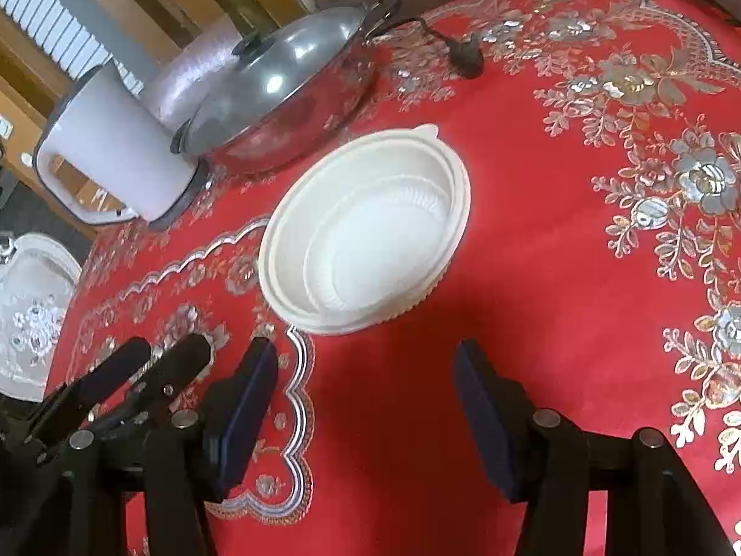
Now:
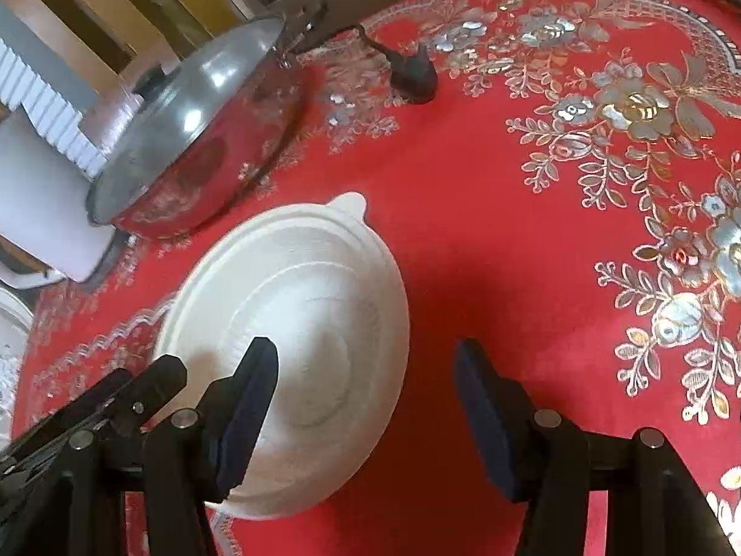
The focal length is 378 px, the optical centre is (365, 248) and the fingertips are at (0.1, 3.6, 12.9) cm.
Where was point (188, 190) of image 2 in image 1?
[280, 133]
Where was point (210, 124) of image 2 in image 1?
[306, 84]
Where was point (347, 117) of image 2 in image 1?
[413, 86]
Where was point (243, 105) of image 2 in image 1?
[333, 72]
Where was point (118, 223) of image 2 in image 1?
[211, 157]
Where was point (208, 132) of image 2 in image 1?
[303, 89]
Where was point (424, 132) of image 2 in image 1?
[473, 98]
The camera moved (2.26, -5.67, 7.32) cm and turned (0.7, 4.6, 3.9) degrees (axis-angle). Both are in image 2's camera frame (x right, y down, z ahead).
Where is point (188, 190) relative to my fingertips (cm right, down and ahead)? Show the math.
In image 1: (280, 133)
Lens distortion: too large to triangulate
Depth by eye ≈ 25.3 cm
Right of the camera ≈ -13.0 cm
Down from the camera ≈ -4.2 cm
From the fingertips = (right, down, depth) - fingertips = (-13.0, -4.2, 25.3) - (0.1, 3.6, 12.9) = (-13.1, -7.8, 12.4) cm
If I closed now, would that point be between the fingertips? no
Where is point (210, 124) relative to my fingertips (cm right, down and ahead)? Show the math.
In image 1: (306, 84)
Lens distortion: too large to triangulate
Depth by eye ≈ 22.1 cm
Right of the camera ≈ -10.0 cm
Down from the camera ≈ -8.0 cm
From the fingertips = (right, down, depth) - fingertips = (-10.0, -8.0, 22.1) - (0.1, 3.6, 12.9) = (-10.1, -11.6, 9.2) cm
If I closed now, would that point be between the fingertips? no
